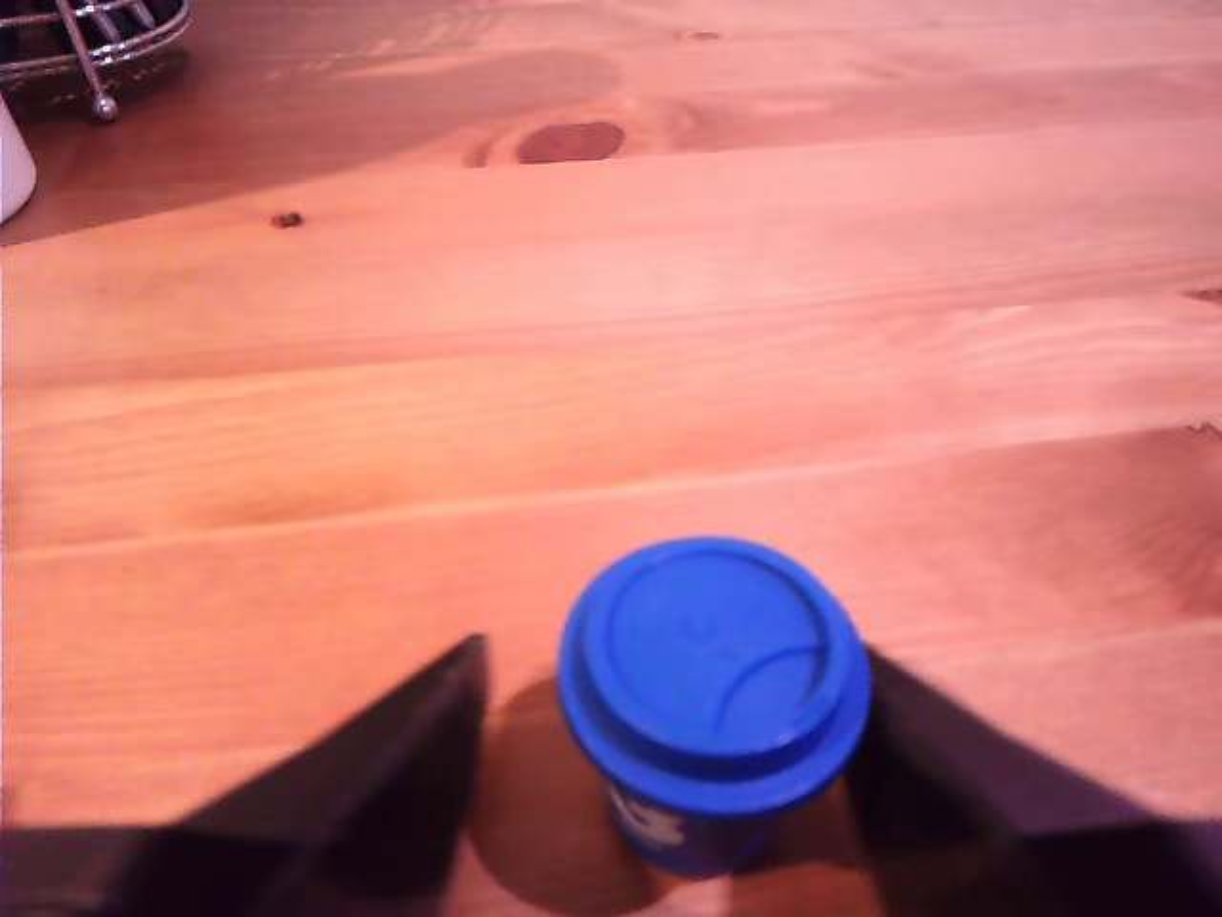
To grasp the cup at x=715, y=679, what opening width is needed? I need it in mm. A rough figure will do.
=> 34 mm
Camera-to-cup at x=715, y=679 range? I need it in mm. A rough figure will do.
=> 95 mm
